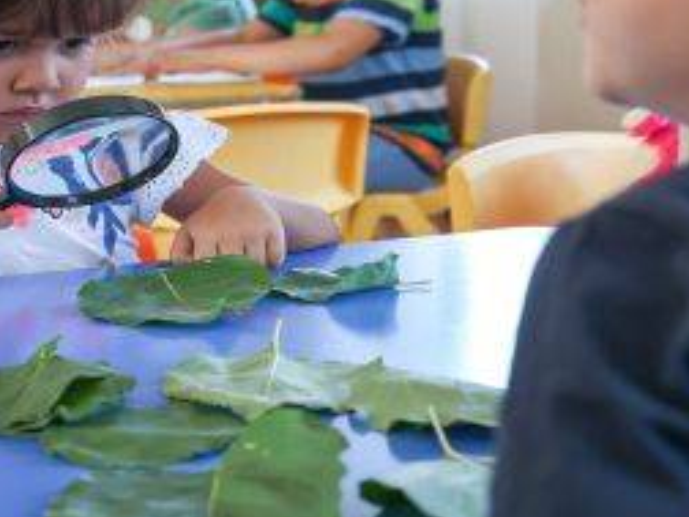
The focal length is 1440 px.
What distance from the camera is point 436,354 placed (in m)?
1.05

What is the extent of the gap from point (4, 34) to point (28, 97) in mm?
75

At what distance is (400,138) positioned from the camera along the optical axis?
132 inches

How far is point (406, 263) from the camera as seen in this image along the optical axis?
1351 millimetres

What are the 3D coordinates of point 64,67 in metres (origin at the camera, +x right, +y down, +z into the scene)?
(-0.31, -0.21, 1.56)

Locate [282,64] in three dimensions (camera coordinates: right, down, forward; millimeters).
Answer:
(-145, -458, 3379)

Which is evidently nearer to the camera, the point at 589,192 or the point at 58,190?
the point at 58,190

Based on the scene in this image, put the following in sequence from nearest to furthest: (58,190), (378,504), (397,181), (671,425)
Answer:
(671,425), (378,504), (58,190), (397,181)

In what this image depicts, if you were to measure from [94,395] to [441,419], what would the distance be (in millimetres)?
213

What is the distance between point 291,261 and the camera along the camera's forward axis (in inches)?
55.3

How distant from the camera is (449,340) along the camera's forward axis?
42.9 inches

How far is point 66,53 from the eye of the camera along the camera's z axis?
158 cm

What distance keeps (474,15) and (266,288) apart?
3.64 m

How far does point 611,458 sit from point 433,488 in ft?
0.93

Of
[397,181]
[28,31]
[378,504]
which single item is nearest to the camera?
[378,504]

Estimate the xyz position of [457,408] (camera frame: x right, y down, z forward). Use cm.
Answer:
(7, 9, 87)

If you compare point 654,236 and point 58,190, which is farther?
point 58,190

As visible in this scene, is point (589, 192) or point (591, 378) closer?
point (591, 378)

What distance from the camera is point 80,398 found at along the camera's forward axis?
0.89 m

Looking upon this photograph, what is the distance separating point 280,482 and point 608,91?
0.84 ft

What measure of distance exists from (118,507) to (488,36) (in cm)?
408

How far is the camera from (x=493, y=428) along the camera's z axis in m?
0.85

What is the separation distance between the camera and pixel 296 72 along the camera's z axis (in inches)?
134
